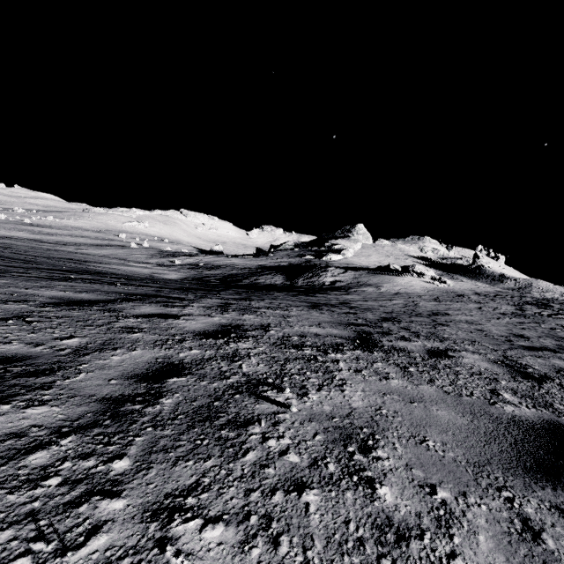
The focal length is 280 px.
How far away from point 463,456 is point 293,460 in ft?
3.35

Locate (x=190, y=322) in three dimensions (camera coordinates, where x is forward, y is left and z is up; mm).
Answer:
(3848, 1244, -547)

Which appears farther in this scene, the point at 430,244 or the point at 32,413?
the point at 430,244

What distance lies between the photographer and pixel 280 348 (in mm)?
3242

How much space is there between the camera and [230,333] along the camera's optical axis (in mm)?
3566

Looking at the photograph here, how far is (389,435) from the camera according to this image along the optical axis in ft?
5.58

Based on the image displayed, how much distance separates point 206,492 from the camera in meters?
1.08

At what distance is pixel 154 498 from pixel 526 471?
189 centimetres

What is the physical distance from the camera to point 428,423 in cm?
194

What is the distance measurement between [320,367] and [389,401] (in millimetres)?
733

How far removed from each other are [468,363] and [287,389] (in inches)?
128

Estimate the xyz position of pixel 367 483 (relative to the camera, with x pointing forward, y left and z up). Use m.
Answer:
(1.27, -0.39, -0.90)

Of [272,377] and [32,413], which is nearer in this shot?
[32,413]

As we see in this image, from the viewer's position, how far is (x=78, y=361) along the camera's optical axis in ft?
6.77

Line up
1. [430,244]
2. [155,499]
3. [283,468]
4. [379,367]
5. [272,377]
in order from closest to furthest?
[155,499]
[283,468]
[272,377]
[379,367]
[430,244]

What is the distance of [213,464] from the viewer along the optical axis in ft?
4.04

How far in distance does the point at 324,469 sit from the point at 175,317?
10.4ft

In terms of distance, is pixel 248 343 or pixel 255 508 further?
pixel 248 343

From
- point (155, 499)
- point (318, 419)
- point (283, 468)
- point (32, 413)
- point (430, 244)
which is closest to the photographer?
point (155, 499)

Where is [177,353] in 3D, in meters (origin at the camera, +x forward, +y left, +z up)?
(2.55, 0.94, -0.65)

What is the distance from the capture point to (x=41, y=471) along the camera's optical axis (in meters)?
1.06

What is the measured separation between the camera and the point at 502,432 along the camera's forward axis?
1.98 metres

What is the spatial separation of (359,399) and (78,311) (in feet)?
11.2
